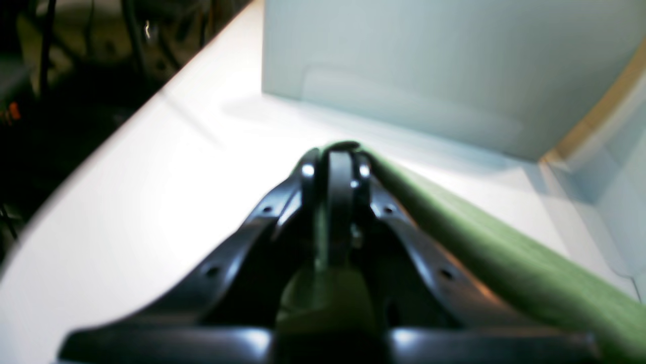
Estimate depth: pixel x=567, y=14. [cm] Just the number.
48.2
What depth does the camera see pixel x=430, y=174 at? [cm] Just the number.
57.2
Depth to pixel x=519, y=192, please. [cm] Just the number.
57.7
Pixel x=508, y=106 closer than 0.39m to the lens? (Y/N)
N
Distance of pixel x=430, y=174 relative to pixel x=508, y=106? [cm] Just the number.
23.7
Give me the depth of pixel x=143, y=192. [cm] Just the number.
41.0
